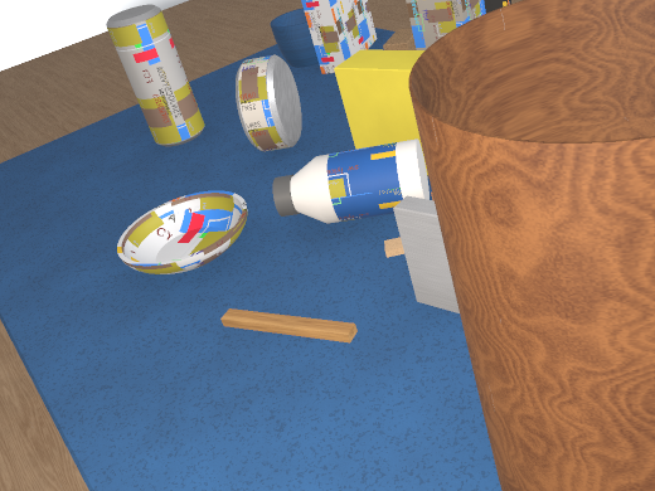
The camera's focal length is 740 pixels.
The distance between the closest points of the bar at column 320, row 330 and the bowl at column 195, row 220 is 2.0 inches.
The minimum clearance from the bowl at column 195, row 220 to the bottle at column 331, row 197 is 0.9 inches.
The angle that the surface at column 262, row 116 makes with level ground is 82°.
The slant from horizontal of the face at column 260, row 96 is 58°.
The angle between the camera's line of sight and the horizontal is 32°.
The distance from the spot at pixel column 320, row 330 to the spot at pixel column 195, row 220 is 7.6 inches.
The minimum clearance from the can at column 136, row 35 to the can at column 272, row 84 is 3.3 inches.
